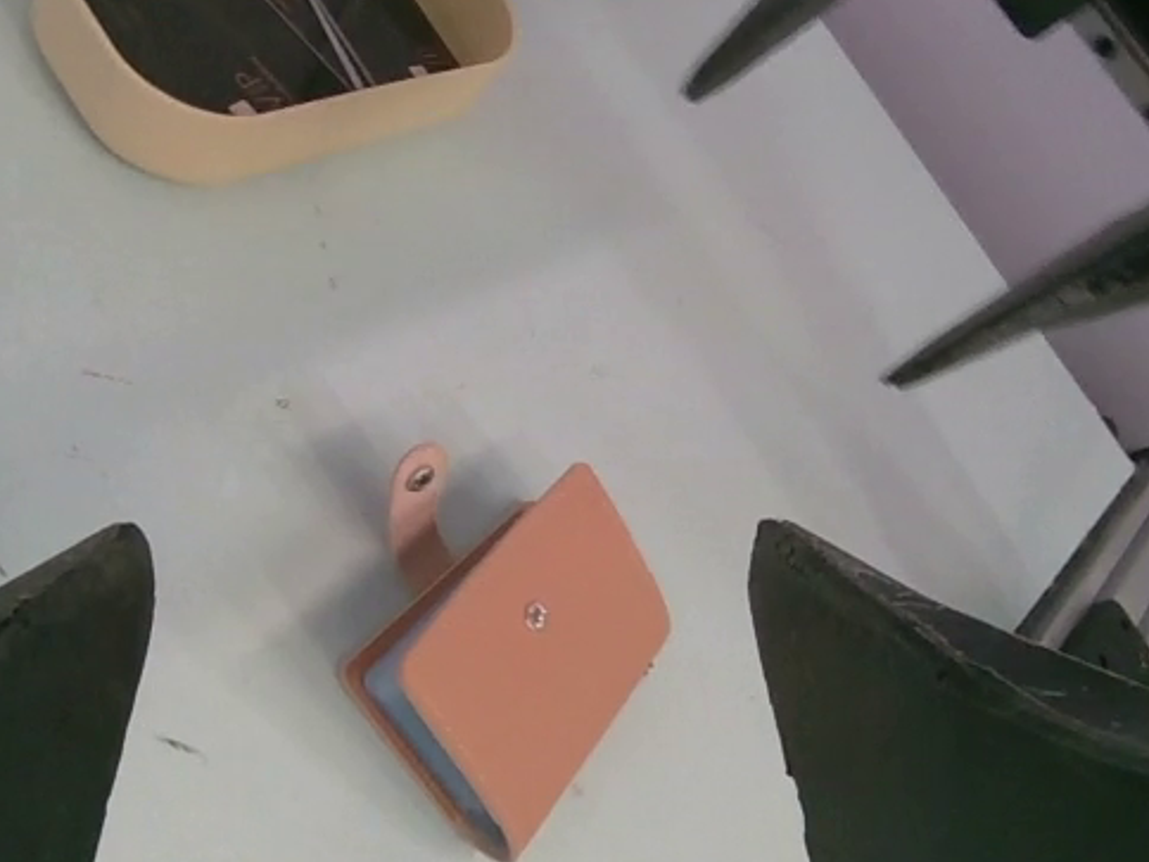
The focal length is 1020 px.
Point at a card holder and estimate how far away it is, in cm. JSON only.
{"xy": [494, 680], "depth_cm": 29.6}
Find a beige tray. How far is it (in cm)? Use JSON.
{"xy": [193, 146], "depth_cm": 33.6}
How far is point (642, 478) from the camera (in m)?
0.415
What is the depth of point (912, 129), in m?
0.732
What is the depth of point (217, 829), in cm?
27.6
